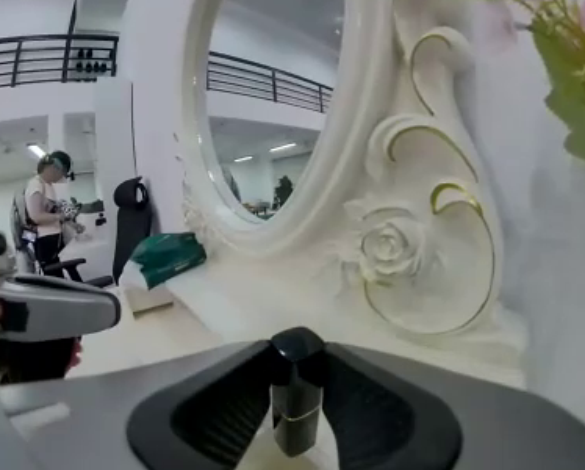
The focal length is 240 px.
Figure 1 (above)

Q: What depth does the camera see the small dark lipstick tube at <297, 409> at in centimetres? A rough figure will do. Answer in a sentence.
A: It's roughly 10 cm from the lens.
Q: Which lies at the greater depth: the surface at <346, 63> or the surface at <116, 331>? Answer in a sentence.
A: The farther one is the surface at <116, 331>.
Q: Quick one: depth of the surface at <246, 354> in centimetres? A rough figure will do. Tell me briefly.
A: Maybe 9 cm.
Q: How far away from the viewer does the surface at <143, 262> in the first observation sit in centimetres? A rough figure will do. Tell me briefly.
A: Roughly 40 cm from the viewpoint.
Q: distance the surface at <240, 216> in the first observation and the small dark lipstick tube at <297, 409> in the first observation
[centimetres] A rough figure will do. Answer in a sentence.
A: It's about 36 cm.
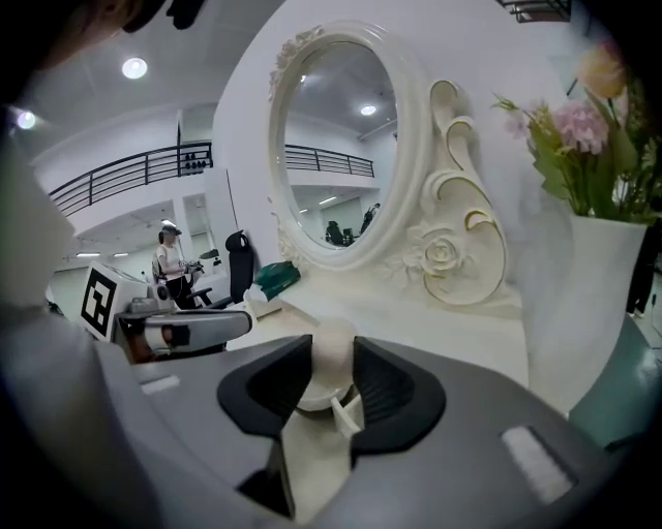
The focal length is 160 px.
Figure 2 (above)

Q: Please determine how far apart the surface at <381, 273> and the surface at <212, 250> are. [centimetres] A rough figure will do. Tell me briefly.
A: About 290 cm, straight-line.
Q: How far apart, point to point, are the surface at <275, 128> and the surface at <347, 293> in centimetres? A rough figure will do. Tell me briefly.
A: Somewhere around 60 cm.
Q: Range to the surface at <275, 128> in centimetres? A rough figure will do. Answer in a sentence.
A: The surface at <275, 128> sits about 43 cm away.
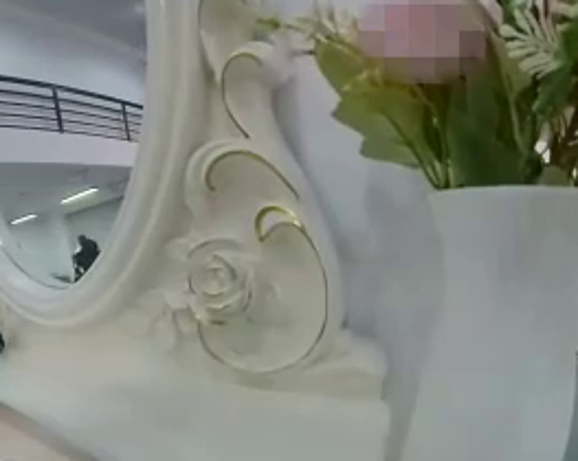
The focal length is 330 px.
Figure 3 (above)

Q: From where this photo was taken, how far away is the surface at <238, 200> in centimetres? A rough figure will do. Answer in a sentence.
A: It's about 26 cm away.
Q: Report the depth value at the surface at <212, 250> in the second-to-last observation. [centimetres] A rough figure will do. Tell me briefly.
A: Roughly 224 cm from the viewpoint.
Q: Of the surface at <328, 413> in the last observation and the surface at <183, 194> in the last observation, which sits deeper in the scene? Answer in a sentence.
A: The more distant is the surface at <183, 194> in the last observation.
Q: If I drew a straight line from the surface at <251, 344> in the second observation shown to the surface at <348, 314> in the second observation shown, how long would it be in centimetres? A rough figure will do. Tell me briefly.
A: 29 cm or so.
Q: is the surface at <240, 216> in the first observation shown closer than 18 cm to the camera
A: no
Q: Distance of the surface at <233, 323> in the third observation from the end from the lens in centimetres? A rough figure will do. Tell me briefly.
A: 28 cm.
